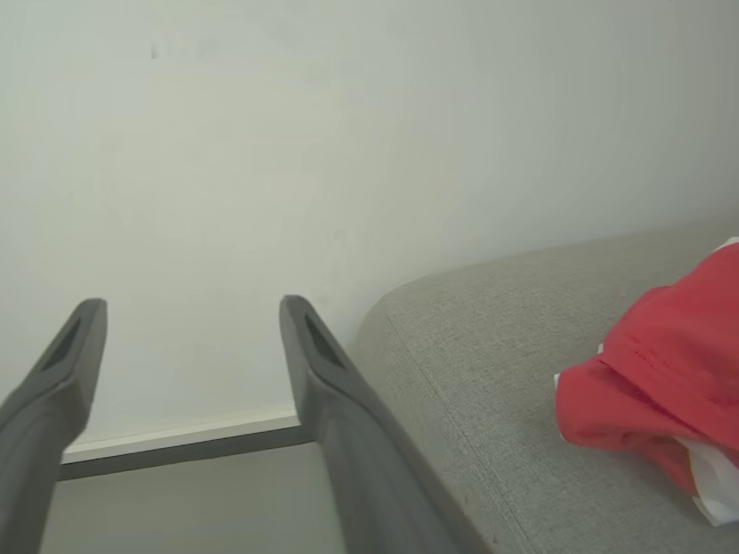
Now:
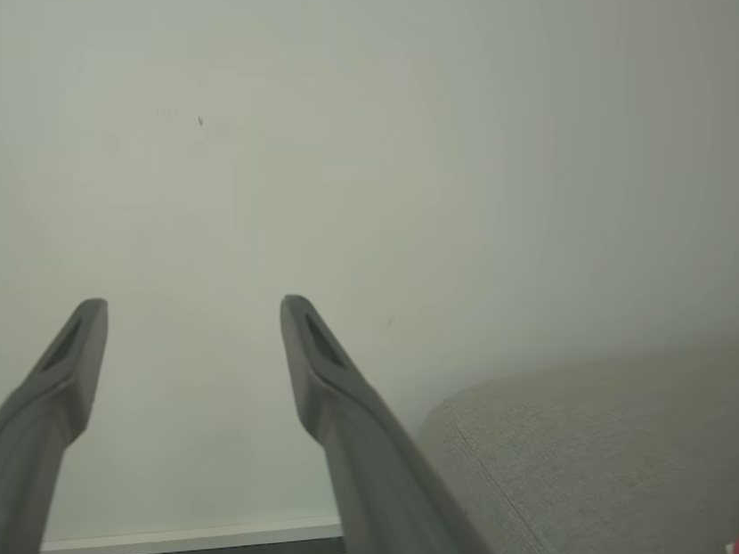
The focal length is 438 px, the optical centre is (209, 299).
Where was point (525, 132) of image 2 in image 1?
[452, 42]
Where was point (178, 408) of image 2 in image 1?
[156, 324]
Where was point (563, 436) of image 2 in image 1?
[467, 312]
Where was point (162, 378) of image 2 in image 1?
[139, 299]
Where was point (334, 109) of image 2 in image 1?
[273, 32]
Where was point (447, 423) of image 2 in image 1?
[380, 313]
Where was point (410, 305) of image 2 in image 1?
[355, 215]
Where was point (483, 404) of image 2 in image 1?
[410, 294]
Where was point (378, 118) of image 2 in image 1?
[315, 38]
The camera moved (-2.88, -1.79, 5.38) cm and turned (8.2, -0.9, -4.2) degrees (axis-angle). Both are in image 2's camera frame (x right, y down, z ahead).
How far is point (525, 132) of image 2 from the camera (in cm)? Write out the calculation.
In image 1: (452, 42)
Lens distortion: small
Corrected for the turn = (452, 42) rotated by (-8.2, 0.9, 4.2) degrees = (460, 135)
Shift in x = 460 - 525 = -65 px
Pixels from centre = 460 - 209 = 251 px
Depth = (focal length * move right - pixels from centre * move ahead) / shift = (438 * (-2.88) - 251 * 5.38) / (-65) = (-1261.44 - 1350.38) / (-65) = -2611.82 / (-65) = 40.2 cm
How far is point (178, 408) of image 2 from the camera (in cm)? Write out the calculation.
In image 1: (156, 324)
Lens distortion: small
Corrected for the turn = (156, 324) rotated by (-8.2, 0.9, 4.2) degrees = (158, 384)
Shift in y = 384 - 408 = -24 px
Pixels from centre = 384 - 299 = 85 px
Depth = (focal length * move down - pixels from centre * move ahead) / shift = (438 * (-1.79) - 85 * 5.38) / (-24) = (-784.02 - 457.3) / (-24) = -1241.32 / (-24) = 51.7 cm
